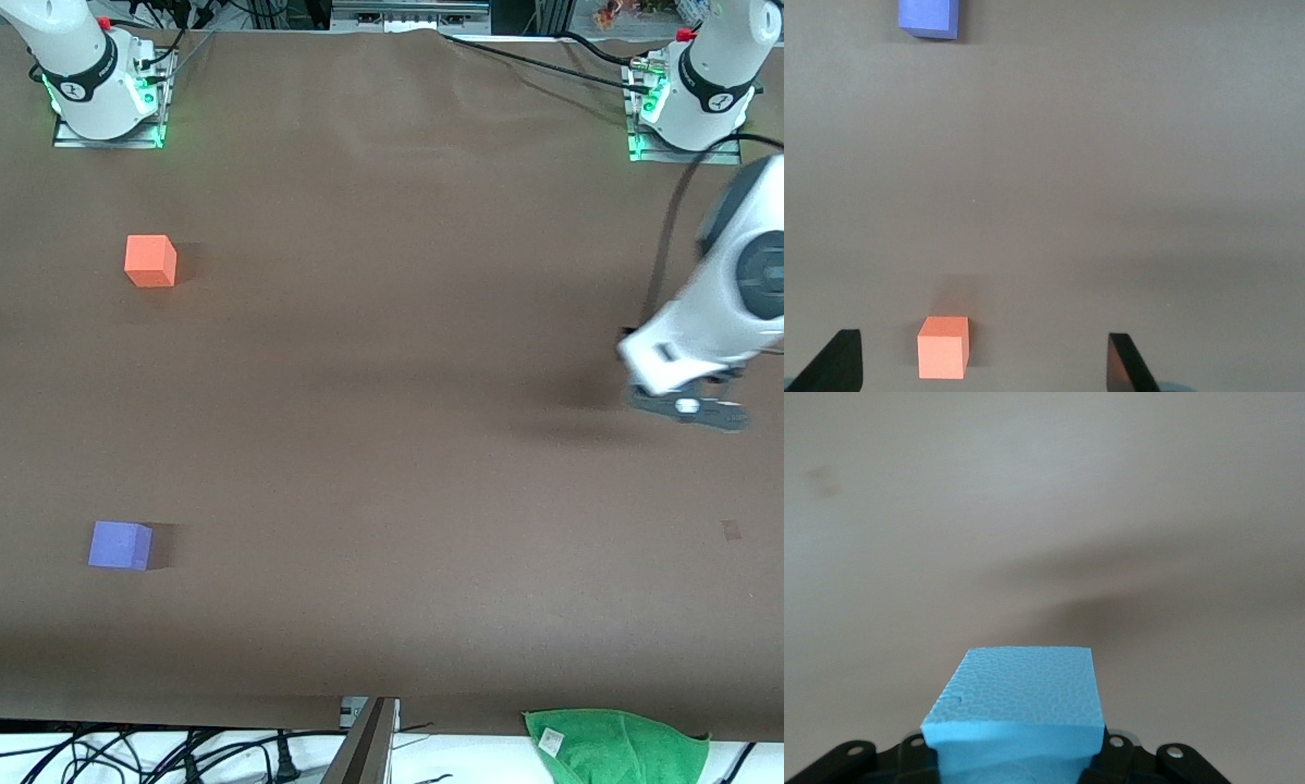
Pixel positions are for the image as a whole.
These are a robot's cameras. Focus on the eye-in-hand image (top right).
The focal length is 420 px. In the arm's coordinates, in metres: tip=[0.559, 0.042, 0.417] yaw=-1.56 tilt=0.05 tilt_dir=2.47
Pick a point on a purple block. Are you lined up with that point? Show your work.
Purple block: at (928, 5)
Where the gripper would land: (1013, 184)
Offset right in the image ≈ -0.095 m
Offset up in the image ≈ 0.220 m
Image right, in the arm's axes = (cos(yaw), sin(yaw)) = (cos(-1.56), sin(-1.56)) = (0.011, -1.000)
Image up, in the arm's axes = (-sin(yaw), cos(yaw)) = (1.000, 0.011)
Move = offset right · image right + offset up · image up = -0.095 · (0.011, -1.000) + 0.220 · (1.000, 0.011) = (0.219, 0.097) m
Goal = tip + move = (0.559, 0.042) + (0.219, 0.097) = (0.778, 0.139) m
Distance to move = √(0.219² + 0.097²) = 0.240 m
Lined up (within 0.02 m)? 0.240 ≥ 0.02, so no
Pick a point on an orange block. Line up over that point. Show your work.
Orange block: at (943, 347)
Where the gripper would land: (1013, 184)
Offset right in the image ≈ -0.096 m
Offset up in the image ≈ -0.212 m
Image right, in the arm's axes = (cos(yaw), sin(yaw)) = (cos(-1.56), sin(-1.56)) = (0.011, -1.000)
Image up, in the arm's axes = (-sin(yaw), cos(yaw)) = (1.000, 0.011)
Move = offset right · image right + offset up · image up = -0.096 · (0.011, -1.000) + (-0.212) · (1.000, 0.011) = (-0.213, 0.094) m
Goal = tip + move = (0.559, 0.042) + (-0.213, 0.094) = (0.346, 0.136) m
Distance to move = √((-0.213)² + 0.094²) = 0.233 m
Lined up before the move (within 0.02 m)? 0.233 ≥ 0.02, so no
